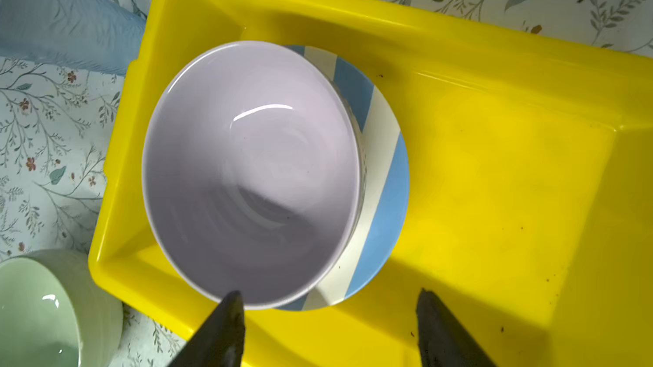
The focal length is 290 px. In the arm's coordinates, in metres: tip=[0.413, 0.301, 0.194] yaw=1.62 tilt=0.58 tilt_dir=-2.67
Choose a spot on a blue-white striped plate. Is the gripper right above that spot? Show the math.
Blue-white striped plate: at (366, 253)
Where the gripper would land: (376, 221)
Error right in the picture: about -0.008 m
Error up in the picture: about -0.023 m
Picture right, in the arm's axes = (cos(yaw), sin(yaw)) = (cos(1.62), sin(1.62)) = (-0.049, 0.999)
Picture up, in the arm's axes = (-sin(yaw), cos(yaw)) = (-0.999, -0.049)
Move = error right * picture right + error up * picture up = -0.008 * (-0.049, 0.999) + (-0.023) * (-0.999, -0.049) = (0.023, -0.007) m
New position = tip + move = (0.413, 0.301) + (0.023, -0.007) = (0.436, 0.294) m
Length of the move = sqrt(0.023^2 + (-0.007)^2) = 0.024 m
Lined up (within 0.02 m)? 0.024 >= 0.02, so no
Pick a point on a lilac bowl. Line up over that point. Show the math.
Lilac bowl: at (253, 160)
Where the gripper would land: (376, 221)
Error right in the picture: about -0.100 m
Error up in the picture: about 0.044 m
Picture right, in the arm's axes = (cos(yaw), sin(yaw)) = (cos(1.62), sin(1.62)) = (-0.049, 0.999)
Picture up, in the arm's axes = (-sin(yaw), cos(yaw)) = (-0.999, -0.049)
Move = error right * picture right + error up * picture up = -0.100 * (-0.049, 0.999) + 0.044 * (-0.999, -0.049) = (-0.039, -0.102) m
New position = tip + move = (0.413, 0.301) + (-0.039, -0.102) = (0.374, 0.199) m
Length of the move = sqrt((-0.039)^2 + (-0.102)^2) = 0.109 m
Lined up already (within 0.02 m)? 0.109 >= 0.02, so no
